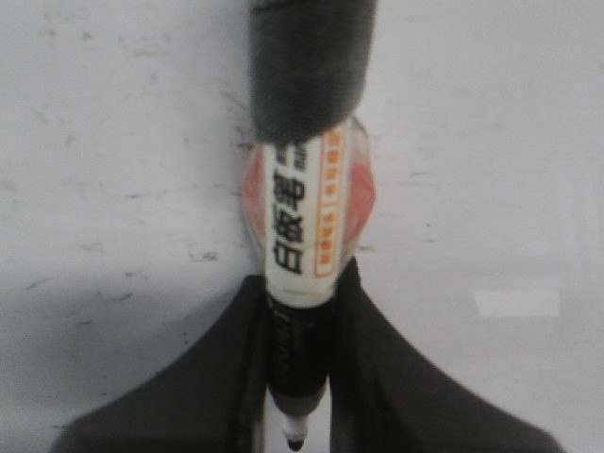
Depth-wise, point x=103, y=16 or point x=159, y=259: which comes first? Between point x=159, y=259 and point x=103, y=16, the nearer to the camera turns out to be point x=103, y=16.
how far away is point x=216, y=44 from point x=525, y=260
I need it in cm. The 3D distance between point x=525, y=260 and point x=216, y=44 comes to 8.9 centimetres.
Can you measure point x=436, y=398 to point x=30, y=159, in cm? Point x=30, y=159 lies at a distance from point x=436, y=398 of about 10.1 centimetres.
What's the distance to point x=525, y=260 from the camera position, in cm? In camera coordinates, point x=525, y=260 has a depth of 11.7 centimetres.
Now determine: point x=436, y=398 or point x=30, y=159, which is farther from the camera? Of point x=436, y=398 and point x=30, y=159, the camera is farther from point x=30, y=159.
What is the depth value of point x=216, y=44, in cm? From where the picture was taken, point x=216, y=44 is about 9.8 centimetres away.
